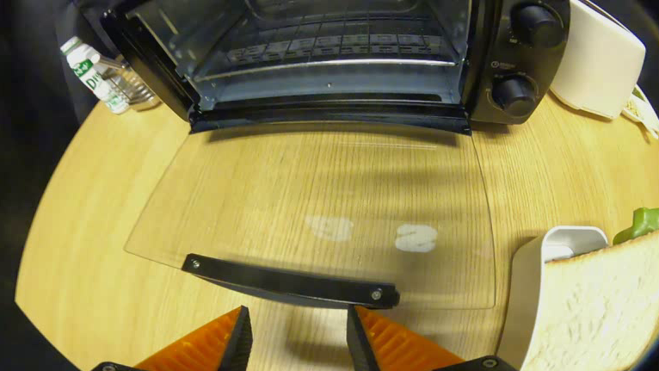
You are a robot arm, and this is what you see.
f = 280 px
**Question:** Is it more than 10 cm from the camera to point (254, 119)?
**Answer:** yes

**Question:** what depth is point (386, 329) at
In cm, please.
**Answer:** Approximately 11.2 cm.

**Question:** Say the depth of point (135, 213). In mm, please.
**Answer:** Estimated at 251 mm.

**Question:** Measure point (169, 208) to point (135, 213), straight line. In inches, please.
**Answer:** Looks like 2.1 in.

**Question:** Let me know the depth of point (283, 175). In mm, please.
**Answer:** Looks like 243 mm.

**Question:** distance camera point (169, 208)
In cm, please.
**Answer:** It's 24.5 cm away.

